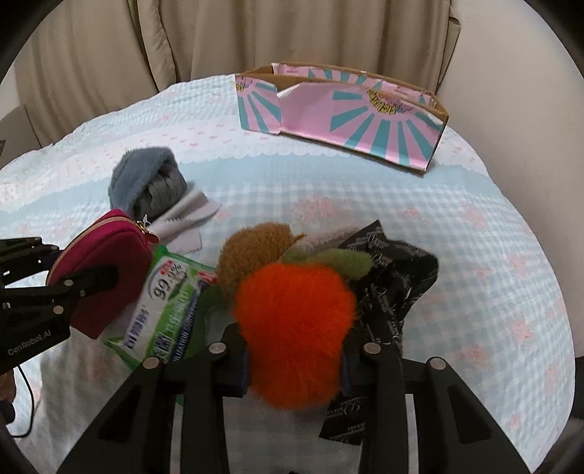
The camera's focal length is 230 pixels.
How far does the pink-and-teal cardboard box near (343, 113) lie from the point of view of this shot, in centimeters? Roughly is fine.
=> 25 cm
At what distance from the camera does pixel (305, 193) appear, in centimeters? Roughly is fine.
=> 24 cm
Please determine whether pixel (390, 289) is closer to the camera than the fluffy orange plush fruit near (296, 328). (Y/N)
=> N
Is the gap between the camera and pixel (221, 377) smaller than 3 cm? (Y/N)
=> N
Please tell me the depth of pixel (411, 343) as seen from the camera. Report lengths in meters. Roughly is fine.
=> 0.13 m
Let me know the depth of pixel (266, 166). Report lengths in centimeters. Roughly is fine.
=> 27 cm
